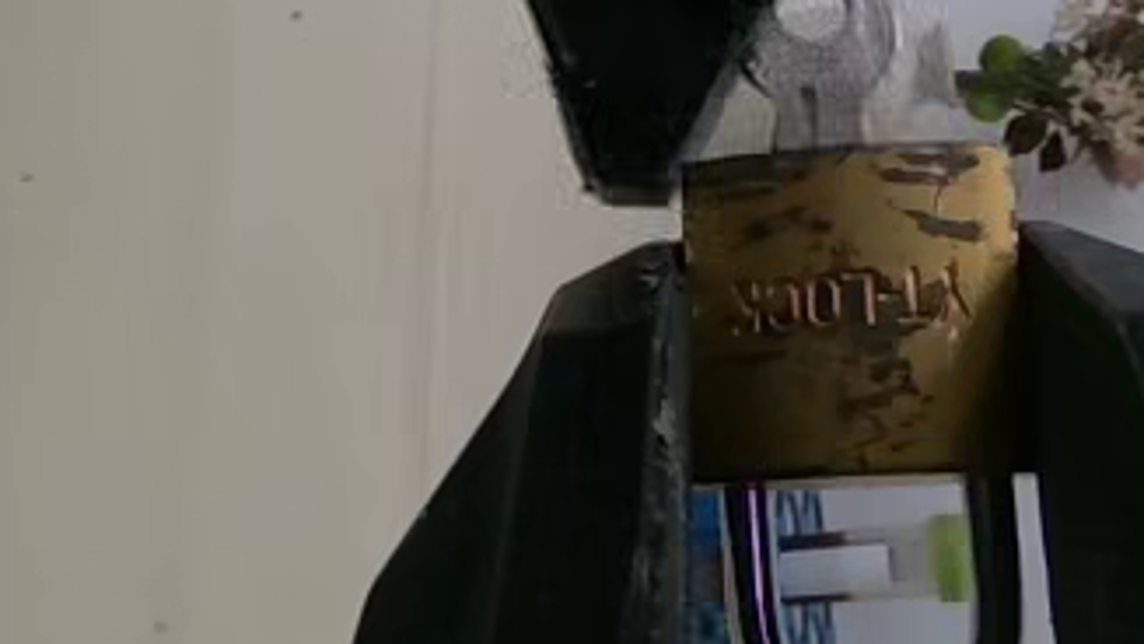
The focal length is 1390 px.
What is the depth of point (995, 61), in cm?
66.4
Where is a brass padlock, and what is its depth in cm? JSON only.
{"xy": [848, 313], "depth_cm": 9.5}
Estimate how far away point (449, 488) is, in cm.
7.3
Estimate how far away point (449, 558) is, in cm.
6.9
